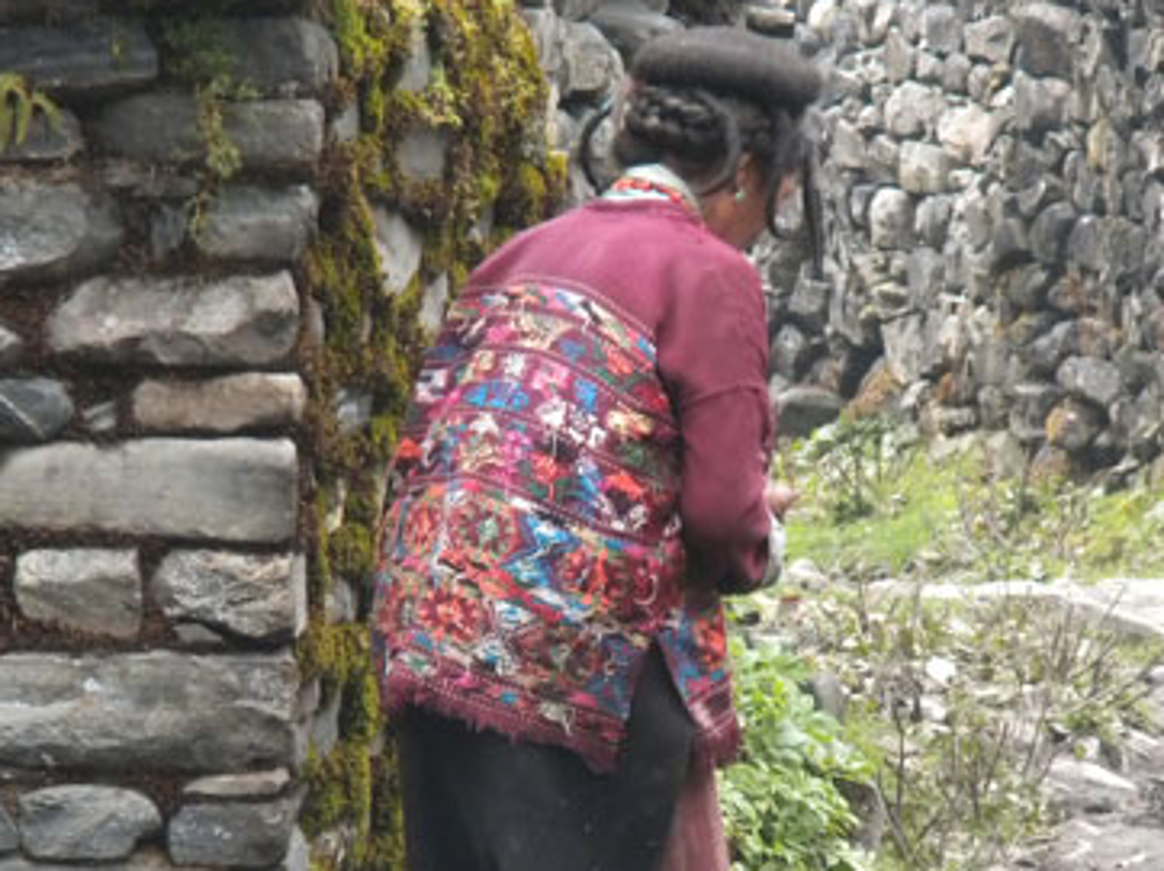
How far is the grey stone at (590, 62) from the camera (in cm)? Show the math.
Endpoints: (588, 22), (588, 103)
True span ≈ 17.5 cm
Span in the image = 103 − 22 = 81 px
Focal length ≈ 5530 px
Distance = focal length × true span ÷ span in the image = 5530 × 17.5 ÷ 81 = 1194.8 cm
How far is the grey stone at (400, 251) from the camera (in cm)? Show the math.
Endpoints: (386, 210), (395, 296)
True span ≈ 14.4 cm
Span in the image = √((395 − 386)² + (296 − 210)²) = 86 px
Distance = focal length × true span ÷ span in the image = 5530 × 14.4 ÷ 86 = 926.0 cm
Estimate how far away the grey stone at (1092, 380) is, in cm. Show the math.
Endpoints: (1059, 368), (1120, 391)
True span ≈ 34.5 cm
Span in the image = √((1120 − 1059)² + (391 − 368)²) = 65 px
Distance = focal length × true span ÷ span in the image = 5530 × 34.5 ÷ 65 = 2935.2 cm
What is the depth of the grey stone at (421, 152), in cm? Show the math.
Endpoints: (420, 125), (420, 185)
True span ≈ 10.1 cm
Span in the image = 185 − 125 = 60 px
Distance = focal length × true span ÷ span in the image = 5530 × 10.1 ÷ 60 = 930.9 cm
